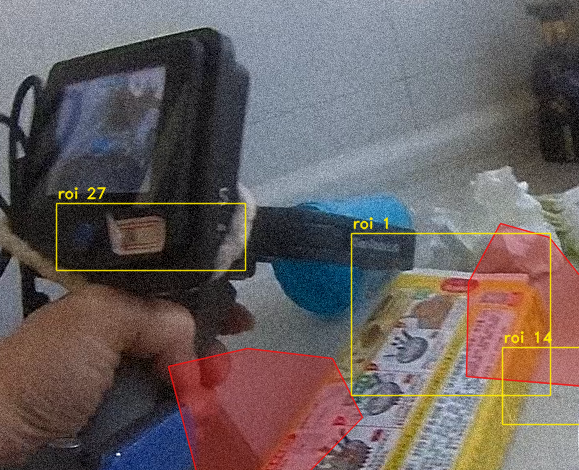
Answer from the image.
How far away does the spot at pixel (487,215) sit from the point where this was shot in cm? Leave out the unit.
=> 34.2
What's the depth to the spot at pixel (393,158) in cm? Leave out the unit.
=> 51.4
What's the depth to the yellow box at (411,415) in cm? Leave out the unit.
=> 20.9
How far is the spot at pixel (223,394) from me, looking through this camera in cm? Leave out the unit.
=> 31.8
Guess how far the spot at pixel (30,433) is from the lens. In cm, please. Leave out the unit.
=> 17.5
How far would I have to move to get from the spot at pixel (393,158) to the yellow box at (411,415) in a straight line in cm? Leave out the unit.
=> 33.5
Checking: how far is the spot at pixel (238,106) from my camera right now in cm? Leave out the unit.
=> 19.5
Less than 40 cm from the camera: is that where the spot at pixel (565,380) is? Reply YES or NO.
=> YES
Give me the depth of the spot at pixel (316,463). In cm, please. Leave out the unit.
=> 20.1
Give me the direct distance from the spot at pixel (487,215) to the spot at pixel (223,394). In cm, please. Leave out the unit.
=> 18.1
